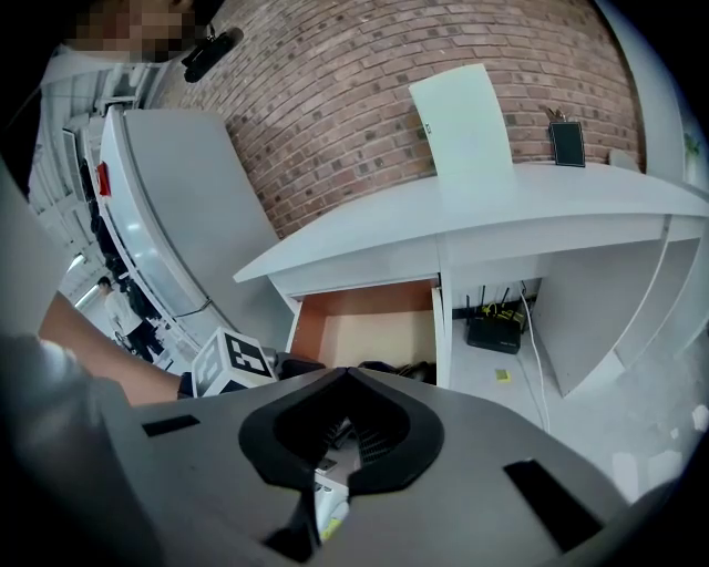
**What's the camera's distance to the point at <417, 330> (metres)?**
0.329

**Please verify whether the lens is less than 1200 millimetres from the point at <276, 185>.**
Yes.

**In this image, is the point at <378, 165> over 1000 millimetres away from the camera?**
No.

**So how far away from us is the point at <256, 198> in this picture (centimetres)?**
71.8

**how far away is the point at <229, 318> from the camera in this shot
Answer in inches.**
21.3

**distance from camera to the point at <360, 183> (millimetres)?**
647

